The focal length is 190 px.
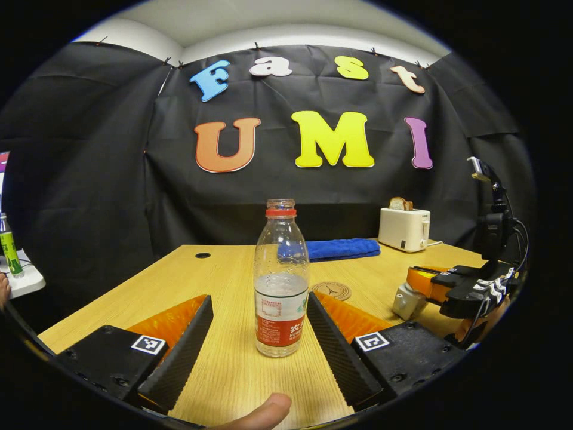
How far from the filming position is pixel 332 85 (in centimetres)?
71.3

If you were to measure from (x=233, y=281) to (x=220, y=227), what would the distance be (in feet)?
1.278

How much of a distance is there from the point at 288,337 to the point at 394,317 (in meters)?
0.189

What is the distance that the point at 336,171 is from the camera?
2.426ft

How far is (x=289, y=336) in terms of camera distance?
0.541 feet

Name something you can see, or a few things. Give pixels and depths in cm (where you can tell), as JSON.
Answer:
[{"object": "small white teapot", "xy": [406, 300], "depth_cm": 21.3}, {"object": "clear water bottle", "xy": [280, 280]}, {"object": "green bottle", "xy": [8, 245]}]

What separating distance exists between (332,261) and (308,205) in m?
0.284

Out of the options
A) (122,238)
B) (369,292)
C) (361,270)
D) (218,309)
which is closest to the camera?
(218,309)

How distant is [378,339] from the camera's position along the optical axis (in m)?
0.067

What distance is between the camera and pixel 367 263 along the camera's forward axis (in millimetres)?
511

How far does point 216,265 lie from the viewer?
1.637 feet

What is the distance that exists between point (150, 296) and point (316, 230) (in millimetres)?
628

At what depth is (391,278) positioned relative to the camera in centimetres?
38.7

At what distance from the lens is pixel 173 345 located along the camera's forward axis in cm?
6.4

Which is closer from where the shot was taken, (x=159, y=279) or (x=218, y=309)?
(x=218, y=309)

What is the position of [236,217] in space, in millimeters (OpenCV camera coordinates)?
(-196, 12, 736)

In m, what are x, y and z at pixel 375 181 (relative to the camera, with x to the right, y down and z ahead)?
(0.384, -0.160, 0.748)

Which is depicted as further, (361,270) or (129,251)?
(129,251)
